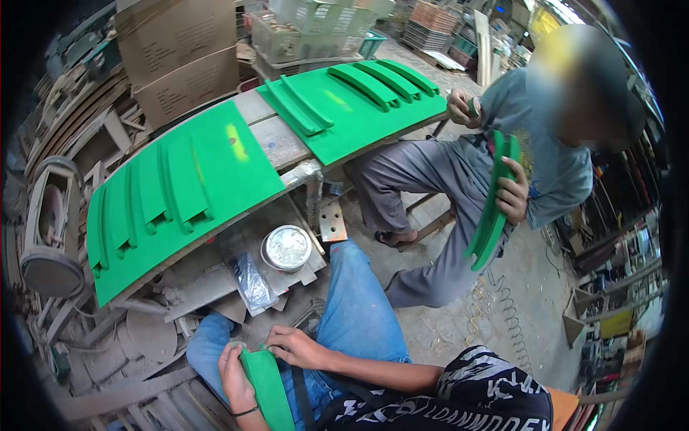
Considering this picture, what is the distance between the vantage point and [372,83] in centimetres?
61.0

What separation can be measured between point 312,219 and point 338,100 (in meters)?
0.39

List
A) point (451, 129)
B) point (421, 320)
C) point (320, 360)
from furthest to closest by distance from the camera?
point (451, 129), point (421, 320), point (320, 360)

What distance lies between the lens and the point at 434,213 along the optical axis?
1238 mm

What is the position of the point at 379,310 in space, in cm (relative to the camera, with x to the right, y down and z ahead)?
(9.0, 20.0, 46.6)

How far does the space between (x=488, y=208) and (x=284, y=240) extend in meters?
0.54

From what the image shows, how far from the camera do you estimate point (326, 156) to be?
1.593ft

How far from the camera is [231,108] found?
0.53 meters

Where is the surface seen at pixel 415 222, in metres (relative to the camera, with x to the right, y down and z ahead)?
(0.415, 0.005, 1.174)

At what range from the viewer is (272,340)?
345mm

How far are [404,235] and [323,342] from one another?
66.9cm

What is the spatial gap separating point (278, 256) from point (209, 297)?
1.025 feet

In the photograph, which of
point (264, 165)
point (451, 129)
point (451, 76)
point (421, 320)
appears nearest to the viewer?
point (264, 165)

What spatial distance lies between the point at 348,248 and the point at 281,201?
340 mm

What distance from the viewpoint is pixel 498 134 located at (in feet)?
1.08

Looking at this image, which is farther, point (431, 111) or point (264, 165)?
point (431, 111)

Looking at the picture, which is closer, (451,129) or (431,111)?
(431,111)

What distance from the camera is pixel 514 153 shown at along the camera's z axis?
0.29 m

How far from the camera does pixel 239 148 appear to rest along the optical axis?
47.8 centimetres

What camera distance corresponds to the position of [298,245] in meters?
0.62

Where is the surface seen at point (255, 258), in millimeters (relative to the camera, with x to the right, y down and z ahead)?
(-283, 124, 691)

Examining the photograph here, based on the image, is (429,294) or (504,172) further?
(429,294)

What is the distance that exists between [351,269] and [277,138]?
37.8 cm
